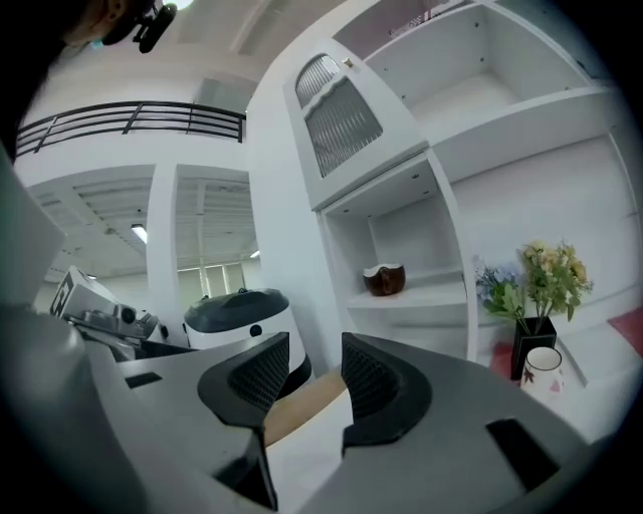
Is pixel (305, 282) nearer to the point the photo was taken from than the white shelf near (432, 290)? nope
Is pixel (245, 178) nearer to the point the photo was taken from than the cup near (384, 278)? nope
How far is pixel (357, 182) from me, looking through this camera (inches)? approximately 11.4 inches
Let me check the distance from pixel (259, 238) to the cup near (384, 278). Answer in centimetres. approximately 131.8 centimetres
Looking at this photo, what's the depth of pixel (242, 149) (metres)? approximately 1.507 metres
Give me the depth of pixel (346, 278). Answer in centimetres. approximately 38.7 centimetres
